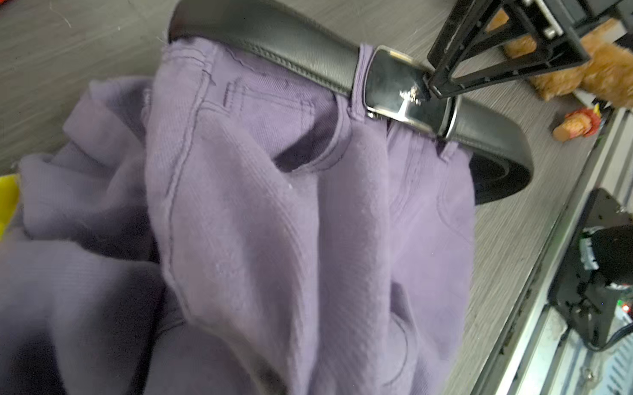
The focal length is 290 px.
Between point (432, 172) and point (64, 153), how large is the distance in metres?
0.262

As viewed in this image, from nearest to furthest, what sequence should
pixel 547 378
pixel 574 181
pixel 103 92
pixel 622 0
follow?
pixel 622 0
pixel 103 92
pixel 547 378
pixel 574 181

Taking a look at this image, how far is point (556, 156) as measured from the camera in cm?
41.8

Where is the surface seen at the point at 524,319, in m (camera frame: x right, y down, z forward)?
(0.231, 0.124, 0.329)

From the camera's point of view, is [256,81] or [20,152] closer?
[256,81]

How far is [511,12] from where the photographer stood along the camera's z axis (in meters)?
0.147

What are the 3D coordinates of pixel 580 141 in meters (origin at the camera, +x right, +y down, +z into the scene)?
(0.417, -0.084, 0.441)

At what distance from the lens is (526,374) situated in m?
0.310

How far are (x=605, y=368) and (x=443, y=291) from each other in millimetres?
291

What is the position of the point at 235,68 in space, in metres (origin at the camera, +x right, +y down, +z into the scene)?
(-0.042, -0.063, 0.143)

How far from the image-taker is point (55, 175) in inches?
7.18

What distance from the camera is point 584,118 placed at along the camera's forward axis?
16.24 inches

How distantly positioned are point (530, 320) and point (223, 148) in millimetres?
375

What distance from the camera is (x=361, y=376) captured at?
0.087 metres

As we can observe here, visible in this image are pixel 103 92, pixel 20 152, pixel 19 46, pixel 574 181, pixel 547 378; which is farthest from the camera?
pixel 574 181

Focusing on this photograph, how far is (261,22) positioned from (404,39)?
0.339m

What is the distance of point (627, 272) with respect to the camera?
0.329 m

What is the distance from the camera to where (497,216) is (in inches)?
14.14

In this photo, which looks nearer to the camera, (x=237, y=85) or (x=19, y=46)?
(x=237, y=85)

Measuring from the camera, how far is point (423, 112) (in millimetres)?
178

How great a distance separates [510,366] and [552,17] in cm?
31.1

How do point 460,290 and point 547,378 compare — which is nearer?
point 460,290

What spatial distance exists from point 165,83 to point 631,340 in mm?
538
